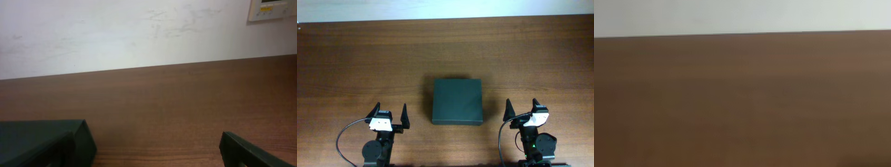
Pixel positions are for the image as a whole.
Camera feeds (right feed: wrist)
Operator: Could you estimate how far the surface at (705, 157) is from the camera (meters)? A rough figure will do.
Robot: 0.36 meters
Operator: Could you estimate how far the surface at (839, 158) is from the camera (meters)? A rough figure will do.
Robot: 0.36 meters
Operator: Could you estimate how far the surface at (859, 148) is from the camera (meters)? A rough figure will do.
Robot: 0.37 meters
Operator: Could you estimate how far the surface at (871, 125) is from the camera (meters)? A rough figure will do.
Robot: 0.40 meters
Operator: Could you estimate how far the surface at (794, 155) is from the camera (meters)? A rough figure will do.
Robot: 0.36 meters
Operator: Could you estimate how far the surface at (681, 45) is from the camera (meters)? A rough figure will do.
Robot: 0.60 meters
